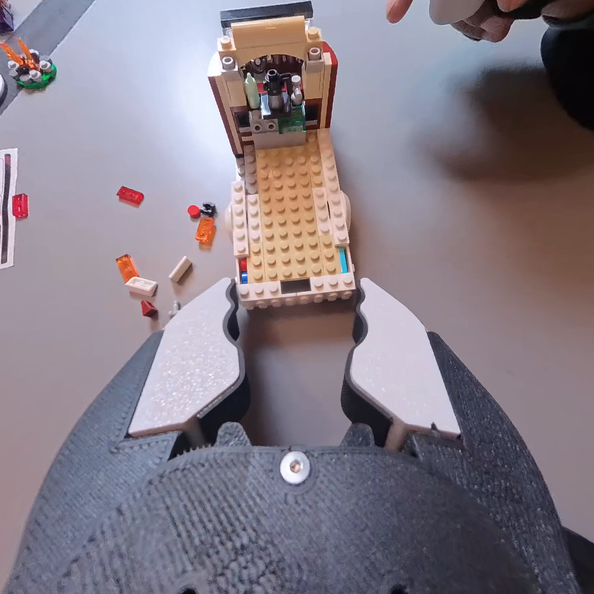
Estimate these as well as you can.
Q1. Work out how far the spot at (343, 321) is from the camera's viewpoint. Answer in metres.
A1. Roughly 0.15 metres.

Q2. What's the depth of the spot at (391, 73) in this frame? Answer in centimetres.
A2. That's 20 centimetres.

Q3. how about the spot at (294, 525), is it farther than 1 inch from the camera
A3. Yes

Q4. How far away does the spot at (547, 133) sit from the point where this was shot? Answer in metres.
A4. Close to 0.18 metres.

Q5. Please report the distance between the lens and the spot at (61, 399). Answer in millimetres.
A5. About 142 millimetres from the camera.

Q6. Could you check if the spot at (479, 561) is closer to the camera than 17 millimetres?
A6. No

